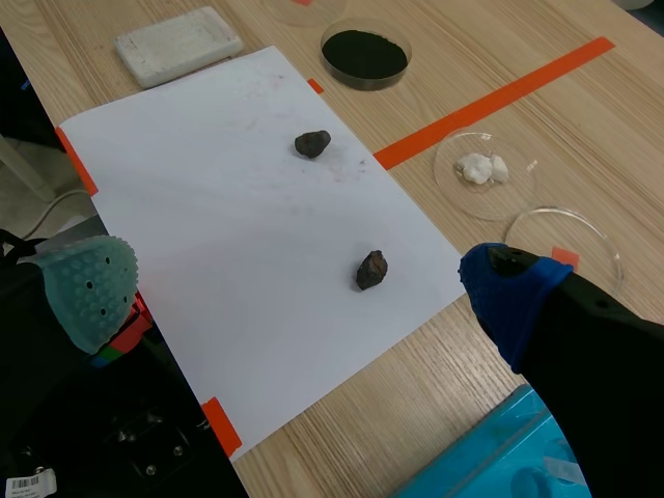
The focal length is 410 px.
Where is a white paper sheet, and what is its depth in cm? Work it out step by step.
Pixel: (250, 233)
Edges: (142, 295), (371, 153)
Size in the image = √((371 - 142)² + (295 - 153)²) = 269 px
Real size ≈ 21.3 cm
Distance from the camera = focal length × real size / size in the image = 410 × 21.3 / 269 = 32.5 cm
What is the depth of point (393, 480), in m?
0.25
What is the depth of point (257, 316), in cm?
28.4
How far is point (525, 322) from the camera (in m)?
0.09
